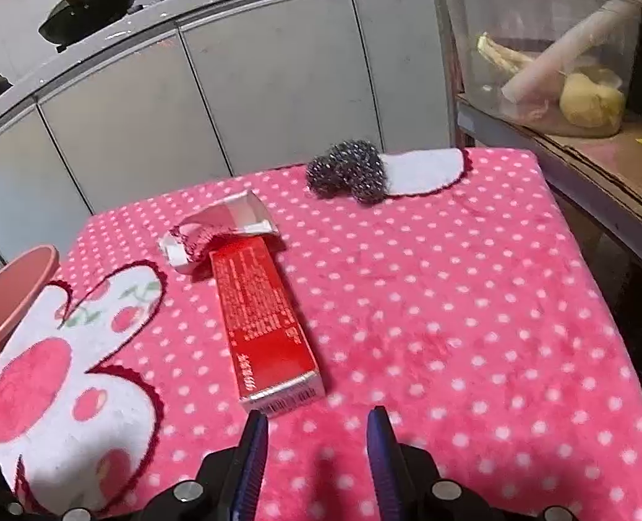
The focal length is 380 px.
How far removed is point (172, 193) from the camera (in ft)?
1.367

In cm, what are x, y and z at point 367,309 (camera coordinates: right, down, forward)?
(2.8, 2.9, 23.0)

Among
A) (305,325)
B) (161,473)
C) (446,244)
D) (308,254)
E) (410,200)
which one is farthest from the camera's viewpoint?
(410,200)

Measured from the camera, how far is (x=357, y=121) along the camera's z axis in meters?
0.929

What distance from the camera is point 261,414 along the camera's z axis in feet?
0.368

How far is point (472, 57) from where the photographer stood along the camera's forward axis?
40.9cm

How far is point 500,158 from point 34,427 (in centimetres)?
45.7

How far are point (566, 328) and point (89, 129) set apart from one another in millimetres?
995

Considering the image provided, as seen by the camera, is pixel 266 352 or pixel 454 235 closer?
pixel 266 352

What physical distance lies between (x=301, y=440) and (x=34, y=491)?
0.187 m

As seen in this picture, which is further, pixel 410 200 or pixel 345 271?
pixel 410 200

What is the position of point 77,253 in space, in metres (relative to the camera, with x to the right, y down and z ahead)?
(-0.288, -0.019, 0.388)

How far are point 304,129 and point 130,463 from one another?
0.867 metres

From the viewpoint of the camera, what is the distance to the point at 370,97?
2.947 feet

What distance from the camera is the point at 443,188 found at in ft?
1.042

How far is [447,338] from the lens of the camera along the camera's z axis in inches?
7.81

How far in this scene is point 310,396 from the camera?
18.1 cm

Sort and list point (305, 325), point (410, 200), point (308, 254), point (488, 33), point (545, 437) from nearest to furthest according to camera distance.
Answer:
point (545, 437) < point (305, 325) < point (308, 254) < point (410, 200) < point (488, 33)

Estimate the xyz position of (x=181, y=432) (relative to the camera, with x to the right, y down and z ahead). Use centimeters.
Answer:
(-7.8, 9.3, 18.4)

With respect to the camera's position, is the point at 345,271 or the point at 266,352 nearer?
the point at 266,352

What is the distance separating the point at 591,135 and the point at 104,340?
47.6 centimetres

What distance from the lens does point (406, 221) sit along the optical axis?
292 mm

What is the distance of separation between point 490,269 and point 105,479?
0.271m
